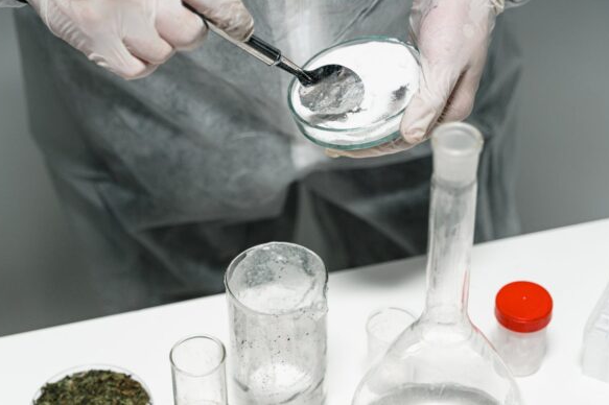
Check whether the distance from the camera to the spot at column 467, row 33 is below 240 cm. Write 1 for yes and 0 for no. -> 1
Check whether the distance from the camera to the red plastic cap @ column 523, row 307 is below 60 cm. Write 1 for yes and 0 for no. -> 0
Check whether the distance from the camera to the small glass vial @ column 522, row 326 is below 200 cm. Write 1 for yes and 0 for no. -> 1
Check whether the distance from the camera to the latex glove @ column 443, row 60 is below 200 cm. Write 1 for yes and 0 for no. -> 1
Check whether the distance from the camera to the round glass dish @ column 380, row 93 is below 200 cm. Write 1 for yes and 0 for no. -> 1
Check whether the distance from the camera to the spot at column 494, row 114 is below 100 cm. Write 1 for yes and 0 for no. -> 0
